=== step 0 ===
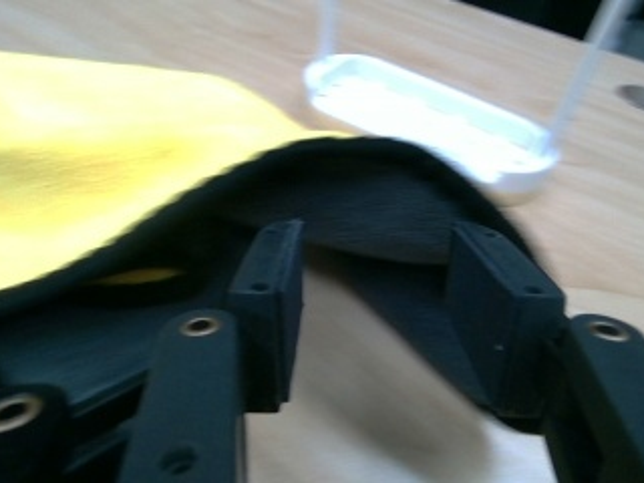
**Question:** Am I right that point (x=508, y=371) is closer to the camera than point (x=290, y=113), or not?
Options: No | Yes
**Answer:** Yes

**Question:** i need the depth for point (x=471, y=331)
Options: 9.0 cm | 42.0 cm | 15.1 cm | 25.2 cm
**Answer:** 9.0 cm

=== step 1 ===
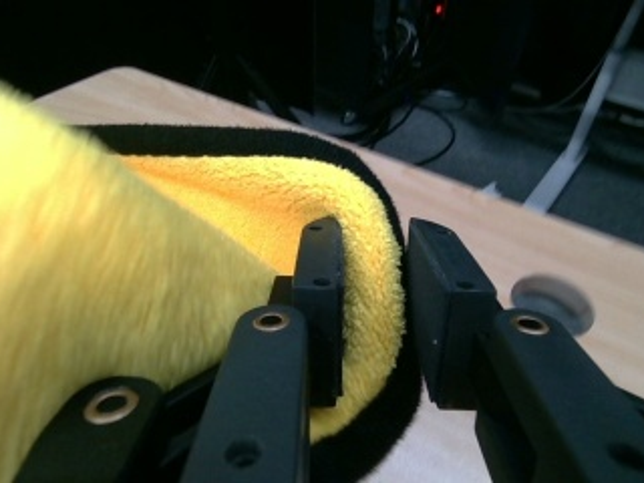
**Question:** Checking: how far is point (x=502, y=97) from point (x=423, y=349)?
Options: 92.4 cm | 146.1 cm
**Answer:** 146.1 cm

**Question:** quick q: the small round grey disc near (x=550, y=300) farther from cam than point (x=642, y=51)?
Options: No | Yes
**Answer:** No

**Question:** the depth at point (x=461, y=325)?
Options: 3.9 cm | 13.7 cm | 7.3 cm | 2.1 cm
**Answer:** 7.3 cm

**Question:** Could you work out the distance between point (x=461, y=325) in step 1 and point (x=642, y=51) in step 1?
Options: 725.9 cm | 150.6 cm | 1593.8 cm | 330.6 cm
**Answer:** 150.6 cm

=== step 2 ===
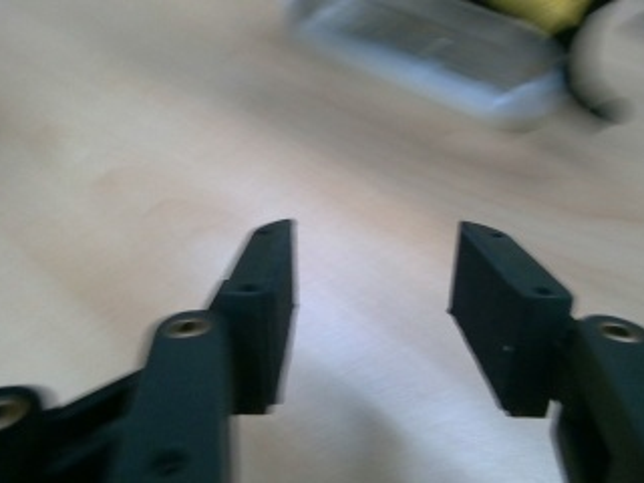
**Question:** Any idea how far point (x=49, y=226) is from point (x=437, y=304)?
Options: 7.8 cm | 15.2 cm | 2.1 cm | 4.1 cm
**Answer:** 15.2 cm

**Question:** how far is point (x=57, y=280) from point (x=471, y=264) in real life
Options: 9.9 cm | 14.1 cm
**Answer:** 14.1 cm

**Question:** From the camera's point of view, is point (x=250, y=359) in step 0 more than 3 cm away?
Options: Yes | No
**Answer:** Yes

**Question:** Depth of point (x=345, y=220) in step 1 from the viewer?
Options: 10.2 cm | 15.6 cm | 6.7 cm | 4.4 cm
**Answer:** 10.2 cm

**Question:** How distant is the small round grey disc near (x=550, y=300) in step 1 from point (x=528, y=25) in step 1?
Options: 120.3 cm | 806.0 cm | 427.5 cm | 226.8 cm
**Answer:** 120.3 cm

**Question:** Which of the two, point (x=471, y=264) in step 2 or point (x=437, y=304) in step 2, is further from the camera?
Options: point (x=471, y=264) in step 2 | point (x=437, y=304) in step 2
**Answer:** point (x=437, y=304) in step 2

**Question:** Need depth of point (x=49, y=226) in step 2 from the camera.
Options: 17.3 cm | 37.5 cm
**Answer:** 17.3 cm

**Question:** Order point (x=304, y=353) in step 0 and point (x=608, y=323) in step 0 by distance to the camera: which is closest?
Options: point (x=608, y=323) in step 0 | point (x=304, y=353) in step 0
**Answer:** point (x=608, y=323) in step 0

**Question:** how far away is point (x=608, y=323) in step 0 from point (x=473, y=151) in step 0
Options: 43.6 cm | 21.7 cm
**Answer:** 21.7 cm

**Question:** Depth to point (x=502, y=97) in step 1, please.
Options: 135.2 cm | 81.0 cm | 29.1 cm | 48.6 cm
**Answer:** 135.2 cm

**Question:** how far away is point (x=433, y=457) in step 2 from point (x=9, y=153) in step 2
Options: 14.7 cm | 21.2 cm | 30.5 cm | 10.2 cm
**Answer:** 21.2 cm

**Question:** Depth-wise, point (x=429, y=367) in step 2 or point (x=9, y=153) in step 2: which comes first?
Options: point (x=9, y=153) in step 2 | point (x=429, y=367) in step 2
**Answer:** point (x=429, y=367) in step 2

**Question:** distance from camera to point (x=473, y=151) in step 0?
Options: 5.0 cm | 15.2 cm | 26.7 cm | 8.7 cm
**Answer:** 26.7 cm

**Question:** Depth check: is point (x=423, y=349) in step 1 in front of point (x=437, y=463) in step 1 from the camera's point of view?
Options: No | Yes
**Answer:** Yes

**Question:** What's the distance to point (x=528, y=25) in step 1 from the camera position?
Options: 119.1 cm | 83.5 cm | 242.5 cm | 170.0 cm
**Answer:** 119.1 cm

